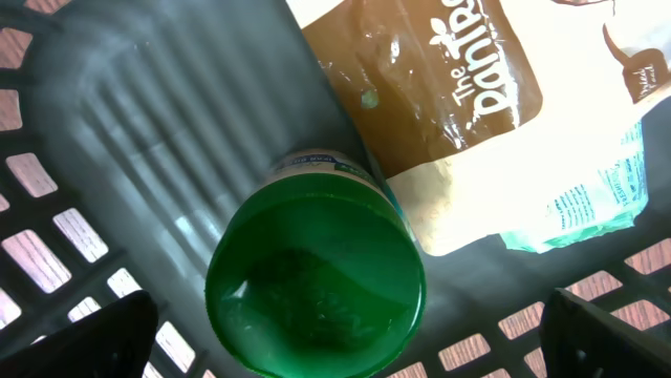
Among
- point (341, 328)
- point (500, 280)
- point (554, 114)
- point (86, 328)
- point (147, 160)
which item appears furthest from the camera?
point (500, 280)

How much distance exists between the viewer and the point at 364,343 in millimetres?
101

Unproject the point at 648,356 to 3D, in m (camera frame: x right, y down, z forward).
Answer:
(0.055, 0.029, 0.060)

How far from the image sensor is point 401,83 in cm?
12.6

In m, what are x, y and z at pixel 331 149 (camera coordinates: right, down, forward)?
(-0.003, -0.021, 0.174)

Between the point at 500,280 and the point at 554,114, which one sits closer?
the point at 554,114

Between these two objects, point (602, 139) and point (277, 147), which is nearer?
point (602, 139)

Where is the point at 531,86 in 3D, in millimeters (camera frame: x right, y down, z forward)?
(68, -37, 119)

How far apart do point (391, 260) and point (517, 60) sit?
82 mm

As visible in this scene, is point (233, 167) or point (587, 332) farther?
point (233, 167)

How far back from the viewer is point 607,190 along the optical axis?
0.148 meters

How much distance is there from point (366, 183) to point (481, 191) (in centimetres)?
5.2

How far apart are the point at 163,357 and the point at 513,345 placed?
0.171m

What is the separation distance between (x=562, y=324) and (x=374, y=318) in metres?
0.047

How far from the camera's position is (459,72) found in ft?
0.391

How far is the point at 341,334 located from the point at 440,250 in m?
0.070

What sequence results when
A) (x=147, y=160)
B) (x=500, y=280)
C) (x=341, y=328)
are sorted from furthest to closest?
1. (x=500, y=280)
2. (x=147, y=160)
3. (x=341, y=328)

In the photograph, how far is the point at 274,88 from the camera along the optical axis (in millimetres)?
165

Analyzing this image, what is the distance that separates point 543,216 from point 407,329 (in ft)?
0.281

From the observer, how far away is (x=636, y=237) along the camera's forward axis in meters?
0.182

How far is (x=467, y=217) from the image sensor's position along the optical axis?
14.3 cm

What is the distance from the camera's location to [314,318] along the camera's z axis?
98 mm

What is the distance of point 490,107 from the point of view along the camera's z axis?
0.122 metres
